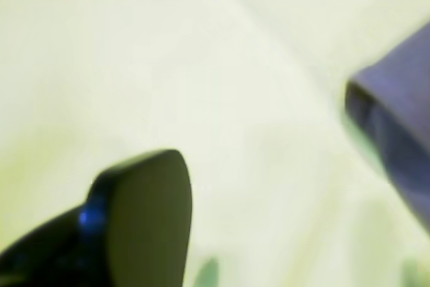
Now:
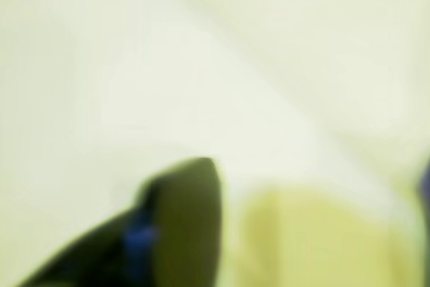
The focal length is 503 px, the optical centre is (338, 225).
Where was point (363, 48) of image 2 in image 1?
[315, 32]
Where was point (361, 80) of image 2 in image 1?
[310, 51]
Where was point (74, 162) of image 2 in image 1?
[115, 79]
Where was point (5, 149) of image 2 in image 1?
[72, 66]
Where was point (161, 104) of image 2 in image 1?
[176, 51]
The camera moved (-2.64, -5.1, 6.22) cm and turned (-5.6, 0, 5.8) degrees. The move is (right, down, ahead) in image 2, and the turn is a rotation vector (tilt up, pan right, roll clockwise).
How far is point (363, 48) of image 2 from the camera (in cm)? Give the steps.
In image 1: (315, 32)
Lens distortion: small
Corrected for the turn = (315, 32) rotated by (5.6, 0, -5.8) degrees = (291, -23)
Parallax in x = 291 - 363 = -72 px
Pixels from centre = 291 - 338 = -47 px
Depth = (focal length * move right - pixels from centre * move ahead) / parallax = (503 * (-2.64) - (-47) * 6.22) / (-72) = (-1327.92 - (-292.34)) / (-72) = -1035.58 / (-72) = 14.4 cm
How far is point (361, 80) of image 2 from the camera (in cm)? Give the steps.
In image 1: (310, 51)
Lens distortion: small
Corrected for the turn = (310, 51) rotated by (5.6, 0, -5.8) degrees = (288, -2)
Parallax in y = -2 - 80 = -82 px
Pixels from centre = -2 - 225 = -227 px
Depth = (focal length * move down - pixels from centre * move ahead) / parallax = (503 * (-5.1) - (-227) * 6.22) / (-82) = (-2565.3 - (-1411.94)) / (-82) = -1153.36 / (-82) = 14.1 cm
